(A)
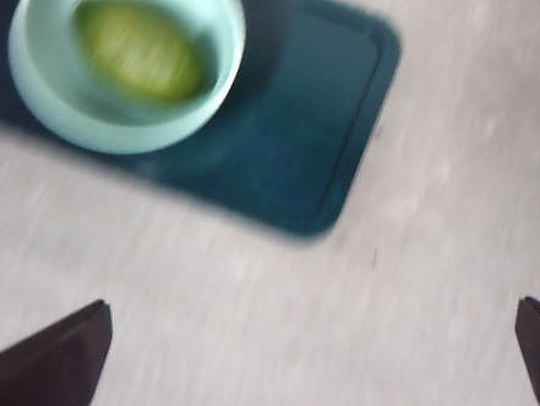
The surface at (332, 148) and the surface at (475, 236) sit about 0.11 m from each other.
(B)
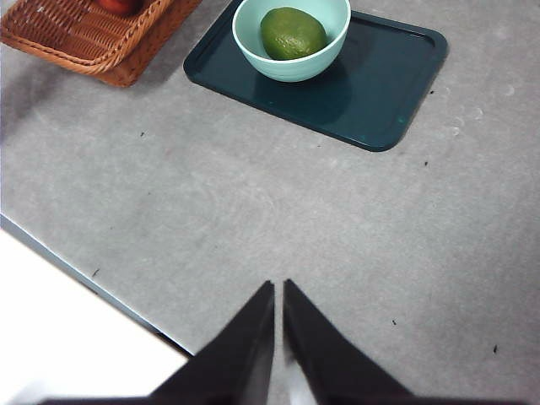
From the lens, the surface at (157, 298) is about 0.34 m away.
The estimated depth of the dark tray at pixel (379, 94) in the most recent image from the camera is 0.40 m.
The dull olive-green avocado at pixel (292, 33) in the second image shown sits 0.39 m from the camera.
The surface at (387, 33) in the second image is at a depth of 0.43 m.
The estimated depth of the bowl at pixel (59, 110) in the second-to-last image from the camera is 0.31 m.
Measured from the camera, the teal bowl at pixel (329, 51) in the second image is 0.37 m away.
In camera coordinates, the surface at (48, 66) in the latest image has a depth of 0.50 m.
